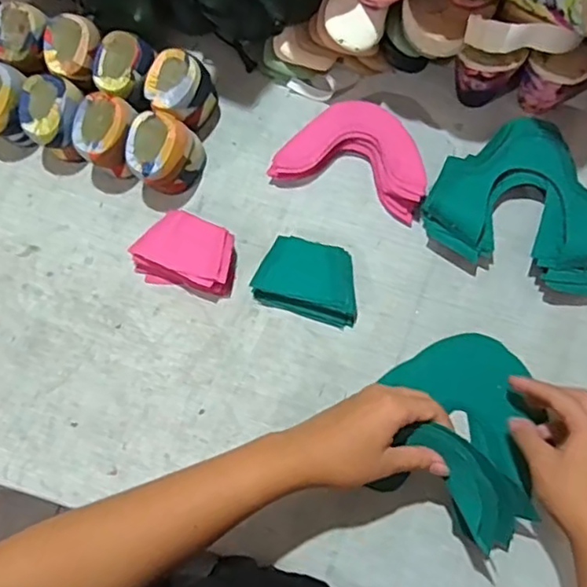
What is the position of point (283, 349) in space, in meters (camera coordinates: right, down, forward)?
(-0.009, 0.049, 0.550)

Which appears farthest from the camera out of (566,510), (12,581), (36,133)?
(36,133)

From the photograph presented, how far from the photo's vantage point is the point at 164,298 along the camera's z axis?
1.853 feet

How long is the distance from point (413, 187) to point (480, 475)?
0.837 ft

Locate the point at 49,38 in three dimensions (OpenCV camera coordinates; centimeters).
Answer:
(-22.3, -23.4, 56.9)

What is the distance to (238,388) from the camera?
1.775ft

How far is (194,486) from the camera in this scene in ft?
1.28

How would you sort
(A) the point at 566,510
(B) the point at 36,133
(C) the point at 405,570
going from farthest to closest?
(B) the point at 36,133 > (C) the point at 405,570 > (A) the point at 566,510

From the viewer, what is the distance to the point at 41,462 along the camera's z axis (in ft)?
1.73

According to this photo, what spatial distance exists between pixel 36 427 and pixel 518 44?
0.51 m

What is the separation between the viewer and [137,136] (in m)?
0.54

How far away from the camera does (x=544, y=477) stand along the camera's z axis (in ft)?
1.46

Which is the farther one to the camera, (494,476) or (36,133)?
(36,133)

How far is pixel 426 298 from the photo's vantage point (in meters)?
0.56

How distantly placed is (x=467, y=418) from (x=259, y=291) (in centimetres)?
21.1

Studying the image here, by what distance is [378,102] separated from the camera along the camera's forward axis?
1.998ft

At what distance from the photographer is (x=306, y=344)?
55.2cm

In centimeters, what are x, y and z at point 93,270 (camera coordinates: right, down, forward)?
(-18.4, -2.1, 57.4)

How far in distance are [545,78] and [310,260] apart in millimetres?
254

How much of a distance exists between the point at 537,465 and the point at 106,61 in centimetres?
49.5

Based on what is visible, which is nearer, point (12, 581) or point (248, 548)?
point (12, 581)

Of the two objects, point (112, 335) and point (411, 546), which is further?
point (112, 335)

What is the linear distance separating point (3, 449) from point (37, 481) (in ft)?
0.13
